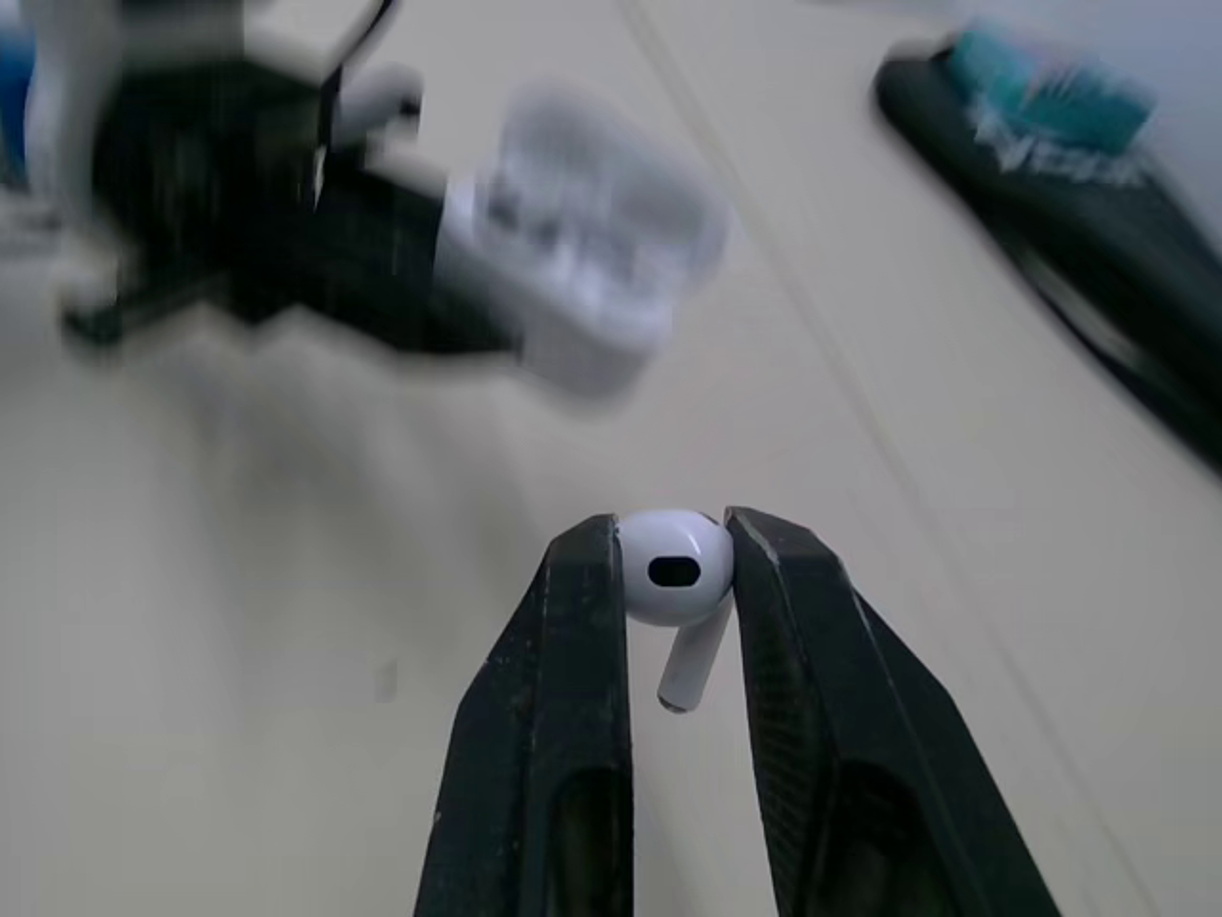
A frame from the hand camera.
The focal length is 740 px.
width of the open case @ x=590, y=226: 2 inches
